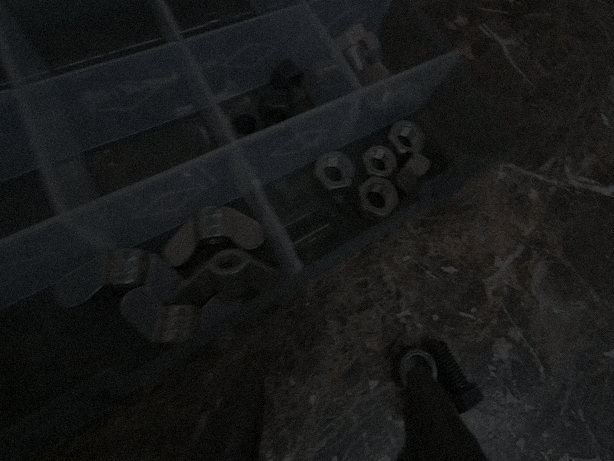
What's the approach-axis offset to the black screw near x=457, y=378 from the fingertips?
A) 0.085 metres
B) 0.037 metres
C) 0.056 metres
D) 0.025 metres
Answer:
C
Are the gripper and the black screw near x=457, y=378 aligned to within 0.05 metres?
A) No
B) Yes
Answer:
A
